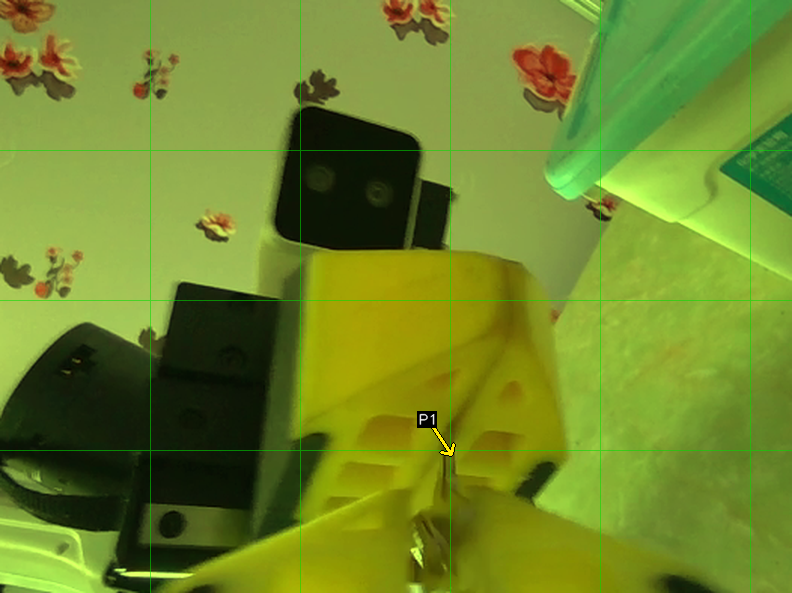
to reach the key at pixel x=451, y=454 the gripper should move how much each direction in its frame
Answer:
0.2cm right, 0.7cm up and 0.6cm forward
